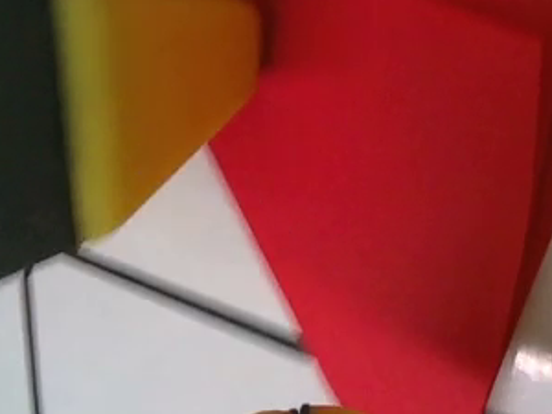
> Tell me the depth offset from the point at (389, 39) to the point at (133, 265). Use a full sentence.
Behind the point at (389, 39), at a greater camera distance, sits the point at (133, 265), by 4.9 cm.
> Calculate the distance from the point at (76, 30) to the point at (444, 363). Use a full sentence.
Measured in 3D, the distance from the point at (76, 30) to the point at (444, 363) is 7.3 cm.
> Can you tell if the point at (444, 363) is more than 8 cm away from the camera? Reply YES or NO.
YES
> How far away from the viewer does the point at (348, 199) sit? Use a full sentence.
The point at (348, 199) has a depth from the camera of 11.6 cm.
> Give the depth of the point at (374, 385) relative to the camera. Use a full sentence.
The image puts the point at (374, 385) at a depth of 12.3 cm.
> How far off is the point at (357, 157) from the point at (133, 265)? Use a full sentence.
The direct distance between the point at (133, 265) and the point at (357, 157) works out to 6.2 cm.
